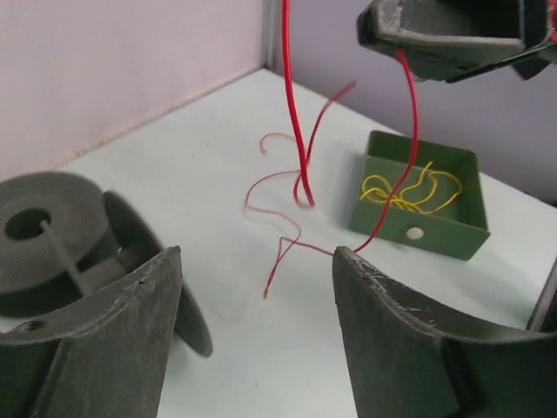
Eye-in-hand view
[request] So how far away from us is the surface at (141,225) in this picture?
[A] 30.9cm
[B] 17.9cm
[C] 53.3cm
[reply] [A] 30.9cm
[request] Not the pixel distance, the real one: how far is the surface at (246,149) from the surface at (479,43)?
[A] 81.1cm
[B] 174.0cm
[C] 55.4cm
[D] 118.8cm
[reply] [C] 55.4cm
[request] need distance the surface at (258,316) to the surface at (141,225)
[A] 8.3cm
[B] 5.1cm
[C] 22.2cm
[D] 13.6cm
[reply] [C] 22.2cm
[request] Can you tell how far the surface at (220,396) is from the camera?
[A] 40.3cm
[B] 25.5cm
[C] 16.1cm
[D] 63.8cm
[reply] [A] 40.3cm
